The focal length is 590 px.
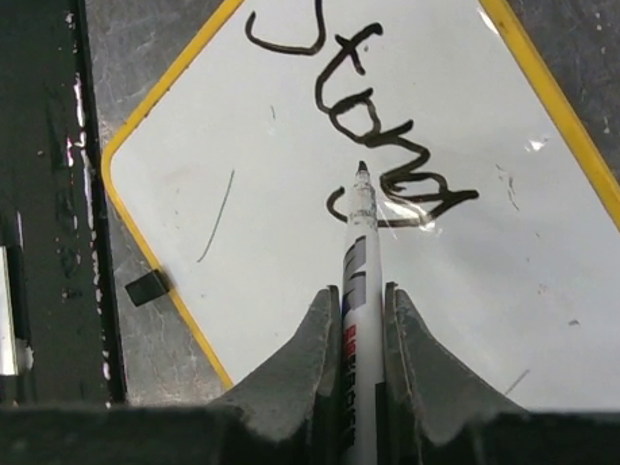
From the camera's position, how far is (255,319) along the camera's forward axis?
0.897ft

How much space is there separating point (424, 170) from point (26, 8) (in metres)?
0.261

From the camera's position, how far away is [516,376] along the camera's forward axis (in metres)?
0.209

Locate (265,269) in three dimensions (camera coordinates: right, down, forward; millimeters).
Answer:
(-19, 16, 260)

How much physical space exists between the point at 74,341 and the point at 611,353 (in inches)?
10.69

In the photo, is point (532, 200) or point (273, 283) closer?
point (532, 200)

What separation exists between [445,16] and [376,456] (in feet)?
0.448

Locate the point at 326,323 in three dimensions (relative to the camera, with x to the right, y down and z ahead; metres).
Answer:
(0.003, 0.018, 0.115)

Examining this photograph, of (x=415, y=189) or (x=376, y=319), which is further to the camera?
(x=415, y=189)

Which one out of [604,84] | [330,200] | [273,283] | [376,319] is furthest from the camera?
[604,84]

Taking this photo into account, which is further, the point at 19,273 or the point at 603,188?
the point at 19,273

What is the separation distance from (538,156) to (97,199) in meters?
0.247

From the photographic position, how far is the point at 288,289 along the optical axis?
10.06 inches

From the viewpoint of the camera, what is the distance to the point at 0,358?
0.333m

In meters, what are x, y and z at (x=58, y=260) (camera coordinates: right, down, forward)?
(-0.136, 0.015, 0.335)

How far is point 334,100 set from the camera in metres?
0.214

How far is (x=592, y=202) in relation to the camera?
0.562 ft

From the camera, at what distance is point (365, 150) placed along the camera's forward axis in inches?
8.41

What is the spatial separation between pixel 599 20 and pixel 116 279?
0.312 meters

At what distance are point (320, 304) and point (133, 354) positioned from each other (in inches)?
9.00

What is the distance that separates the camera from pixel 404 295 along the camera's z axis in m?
0.134

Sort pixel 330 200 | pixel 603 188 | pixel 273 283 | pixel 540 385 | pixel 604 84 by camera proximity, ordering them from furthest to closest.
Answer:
pixel 604 84 > pixel 273 283 > pixel 330 200 > pixel 540 385 > pixel 603 188

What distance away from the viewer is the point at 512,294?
19.8 centimetres
